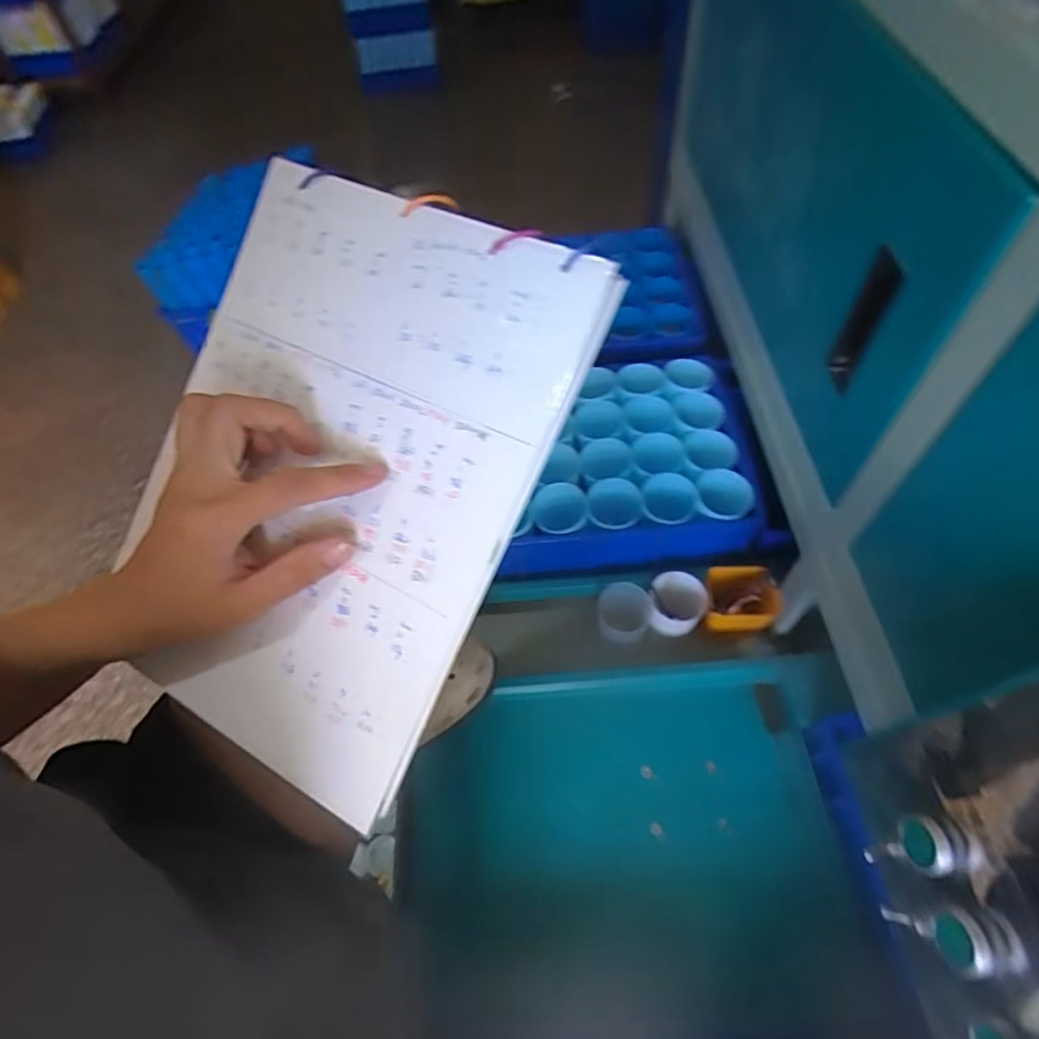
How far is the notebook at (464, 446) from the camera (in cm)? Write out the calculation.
Edge pixels: (465, 214), (259, 763)
Physical size ≈ 30.9 cm
Apparent size = sqrt((465 - 259)^2 + (763 - 214)^2) = 586 px
Focal length ≈ 590 px
Depth = focal length * physical size / apparent size = 590 * 30.9 / 586 = 31.1 cm
